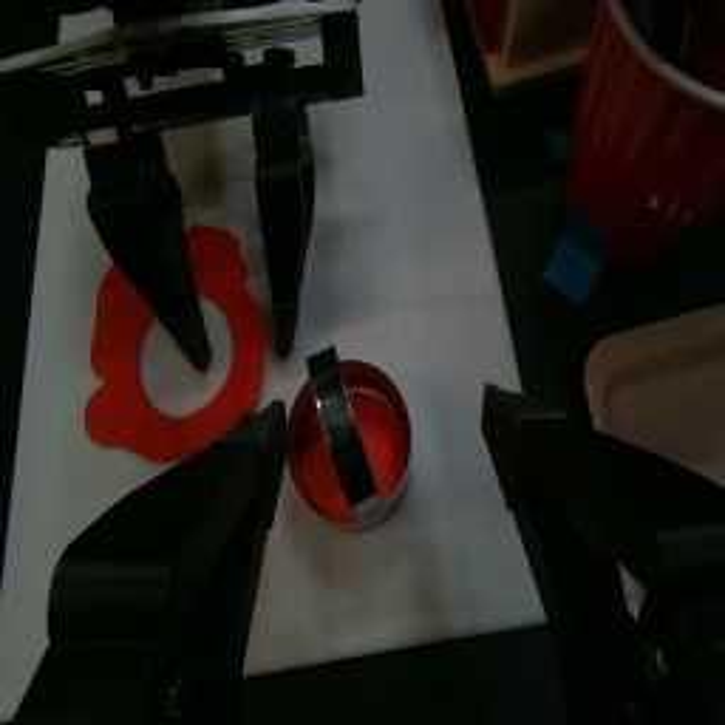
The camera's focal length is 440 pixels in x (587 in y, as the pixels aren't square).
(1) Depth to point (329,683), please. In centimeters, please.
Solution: Around 19 cm
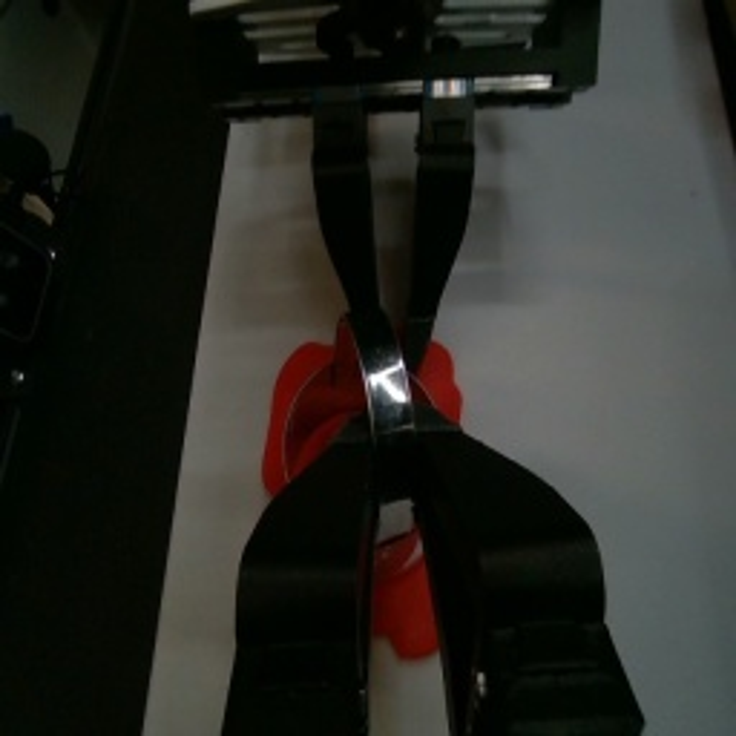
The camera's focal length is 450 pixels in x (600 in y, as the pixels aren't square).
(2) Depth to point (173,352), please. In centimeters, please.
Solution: Around 24 cm
